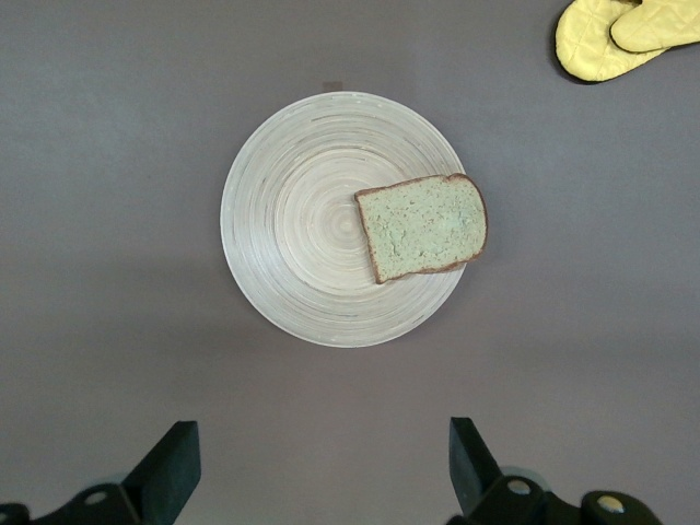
> Under 90 cm from the camera, the spot at (638, 48)?
[1] No
[2] Yes
[2]
> What's the spatial distance between the spot at (140, 98) and the spot at (638, 48)?
[1] 58.4 cm
[2] 114.1 cm
[3] 15.3 cm
[4] 29.9 cm
[1]
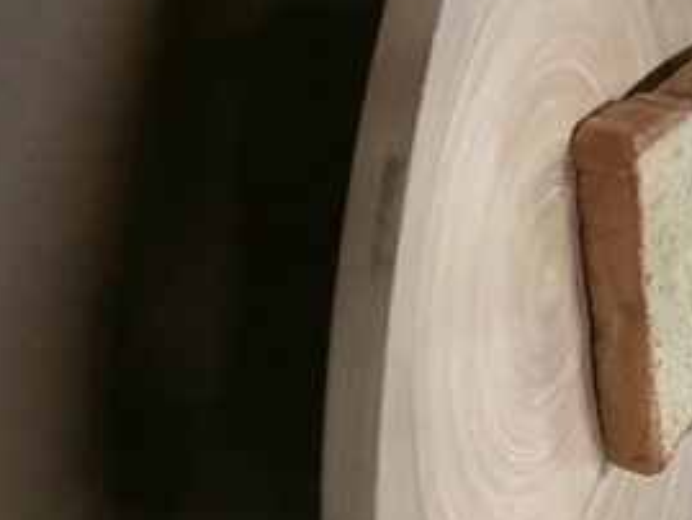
> Under 9 cm from the camera, the spot at (309, 413)?
[1] Yes
[2] No
[2]
> What's the spatial distance between the spot at (219, 482) and the spot at (454, 505)?
[1] 6.3 cm
[2] 0.6 cm
[3] 1.3 cm
[4] 2.9 cm
[1]
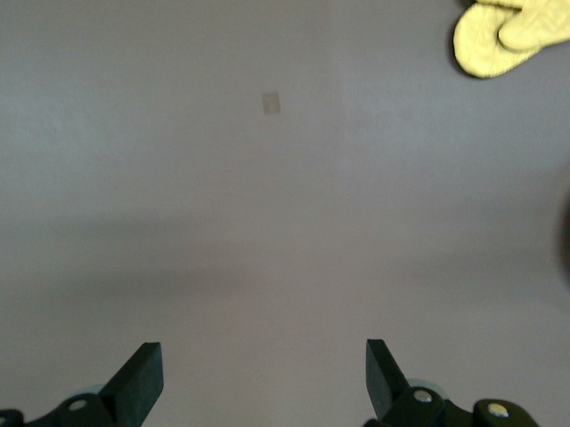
> Under 100 cm from the camera, the spot at (253, 236)?
[1] No
[2] Yes
[2]
> What's the spatial distance between the spot at (240, 13) and the spot at (44, 337)?
[1] 116.8 cm
[2] 55.3 cm
[3] 246.5 cm
[2]
